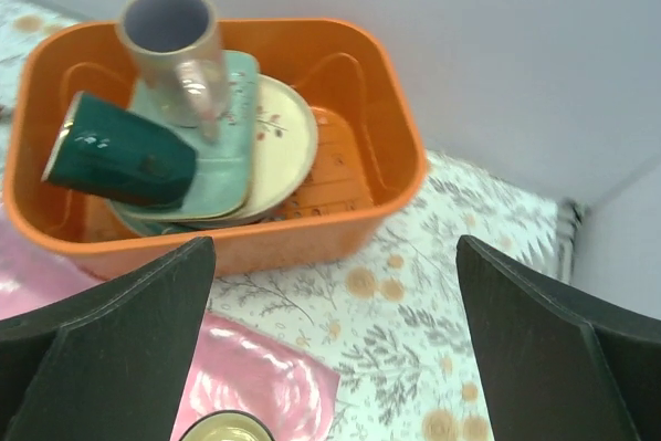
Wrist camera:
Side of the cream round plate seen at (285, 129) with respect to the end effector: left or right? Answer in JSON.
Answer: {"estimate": "left"}
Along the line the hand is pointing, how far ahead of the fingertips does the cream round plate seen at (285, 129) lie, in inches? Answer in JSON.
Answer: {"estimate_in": 12.0}
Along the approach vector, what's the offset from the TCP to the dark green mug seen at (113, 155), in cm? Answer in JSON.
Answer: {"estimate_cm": 16.0}
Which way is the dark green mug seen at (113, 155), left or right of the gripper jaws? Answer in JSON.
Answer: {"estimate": "left"}
